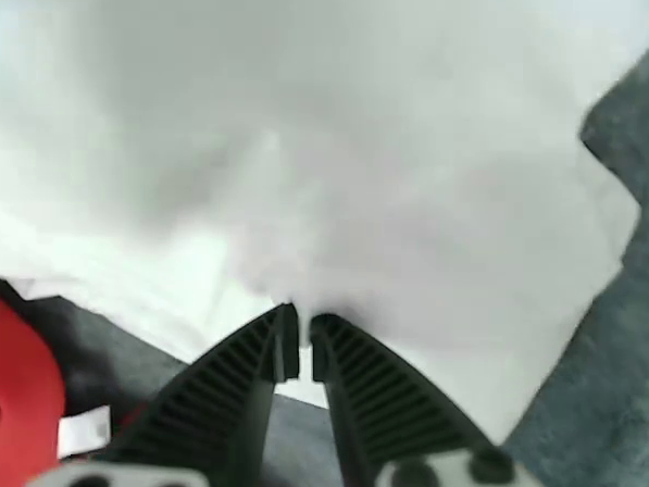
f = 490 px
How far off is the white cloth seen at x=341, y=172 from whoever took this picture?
15.9 cm.
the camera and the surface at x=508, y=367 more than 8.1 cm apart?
Yes.
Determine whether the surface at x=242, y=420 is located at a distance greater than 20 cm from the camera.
No.
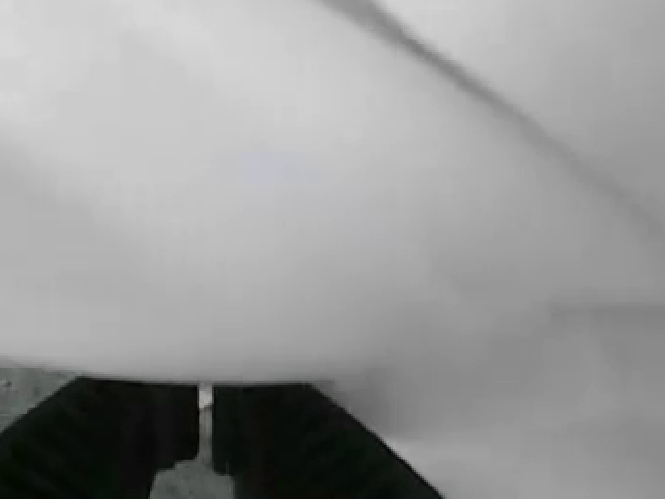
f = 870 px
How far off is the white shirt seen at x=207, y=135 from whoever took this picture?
10.4 cm.
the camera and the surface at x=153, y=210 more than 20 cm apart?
No.
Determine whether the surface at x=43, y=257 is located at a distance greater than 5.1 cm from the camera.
Yes.
